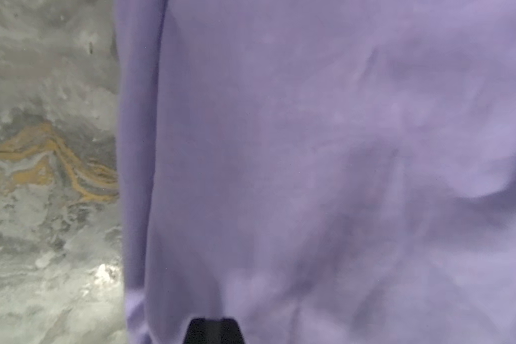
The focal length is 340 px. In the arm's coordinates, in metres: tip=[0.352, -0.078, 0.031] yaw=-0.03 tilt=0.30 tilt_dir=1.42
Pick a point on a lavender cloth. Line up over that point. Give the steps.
Lavender cloth: at (409, 123)
Spot straight below the gripper: (213, 302)
Offset right in the picture ≈ 0.052 m
Offset up in the picture ≈ 0.057 m
Picture right, in the arm's axes = (cos(yaw), sin(yaw)) = (cos(-0.03), sin(-0.03)) = (1.000, -0.030)
Picture up, in the arm's axes = (-sin(yaw), cos(yaw)) = (0.030, 1.000)
Move = offset right × picture right + offset up × picture up = 0.052 × (1.000, -0.030) + 0.057 × (0.030, 1.000) = (0.054, 0.055) m
New position = tip + move = (0.352, -0.078) + (0.054, 0.055) = (0.406, -0.023) m
Distance to move = √(0.054² + 0.055²) = 0.077 m
Lined up already (within 0.02 m)? 0.077 ≥ 0.02, so no
